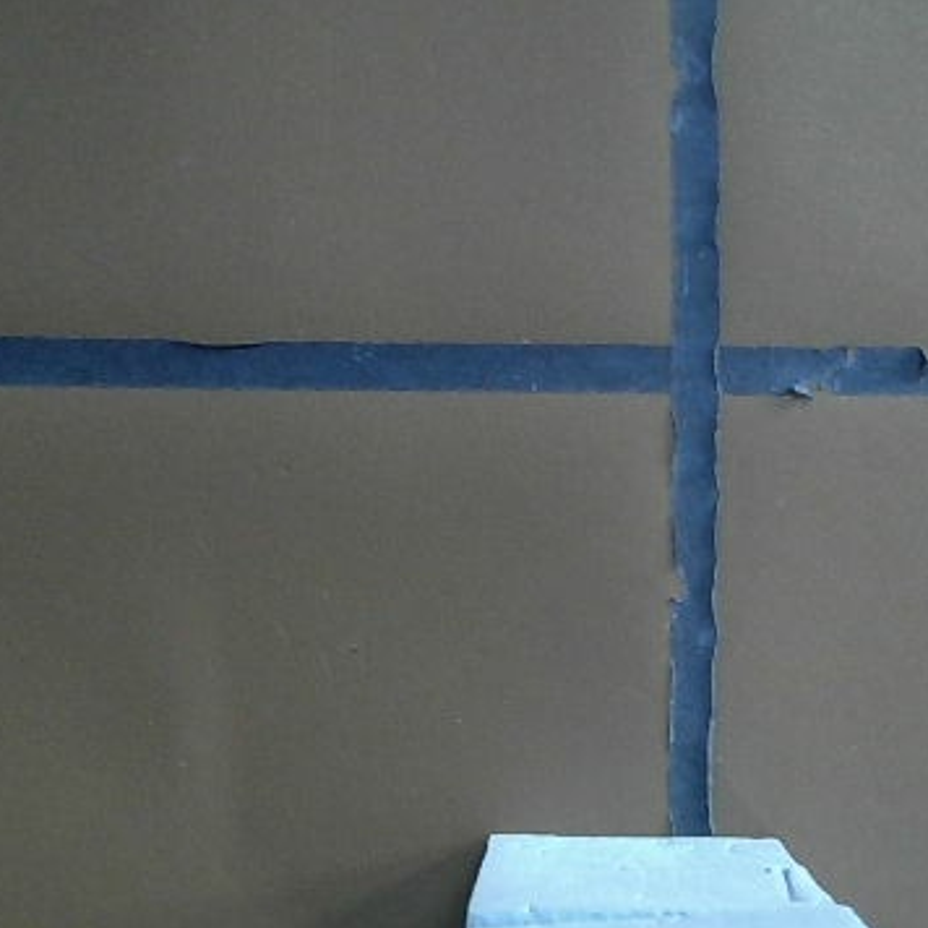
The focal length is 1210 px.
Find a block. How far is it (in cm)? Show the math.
Position in the image: (535, 877)
Endpoints: (478, 881), (801, 866)
Span in the image = sqrt((801 - 478)^2 + (881 - 866)^2) = 323 px
Actual span ≈ 5.9 cm
Distance from the camera = focal length * actual span / span in the image = 1210 * 5.9 / 323 = 22.1 cm
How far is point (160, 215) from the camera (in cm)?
24.3
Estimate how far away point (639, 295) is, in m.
0.248
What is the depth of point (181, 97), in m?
0.243
